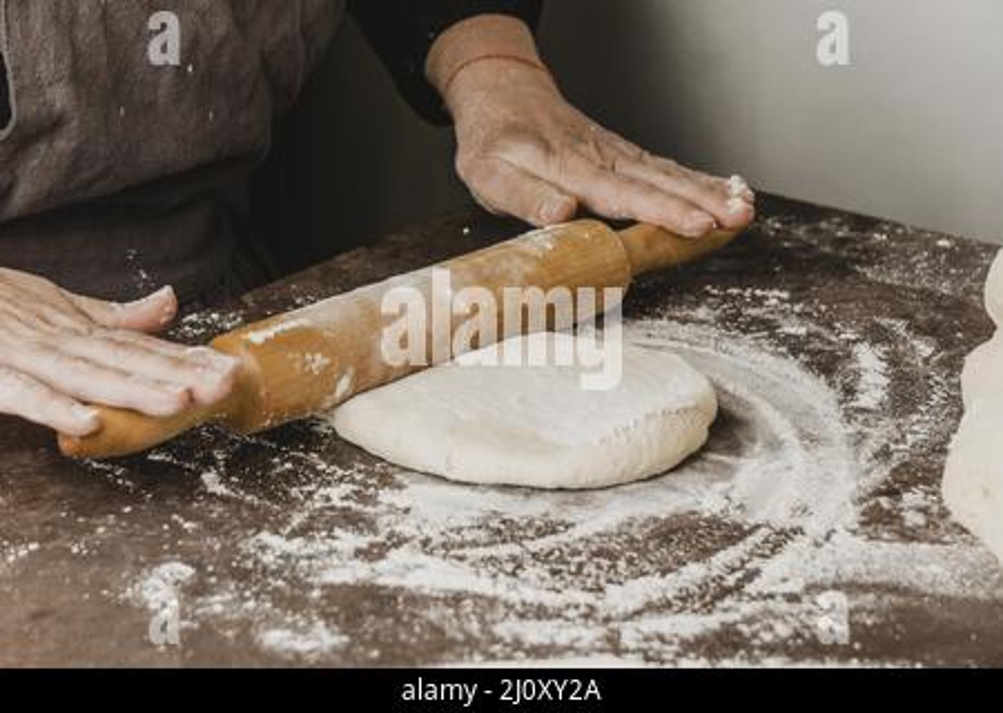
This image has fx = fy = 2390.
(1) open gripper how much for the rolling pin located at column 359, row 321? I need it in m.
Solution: 0.053m
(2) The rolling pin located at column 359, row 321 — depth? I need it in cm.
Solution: 138.5cm
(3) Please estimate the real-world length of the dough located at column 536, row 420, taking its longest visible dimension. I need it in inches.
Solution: 8.4in
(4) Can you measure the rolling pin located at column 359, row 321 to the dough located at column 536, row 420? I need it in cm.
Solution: 12.2cm
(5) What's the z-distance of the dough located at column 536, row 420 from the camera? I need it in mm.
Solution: 1347mm
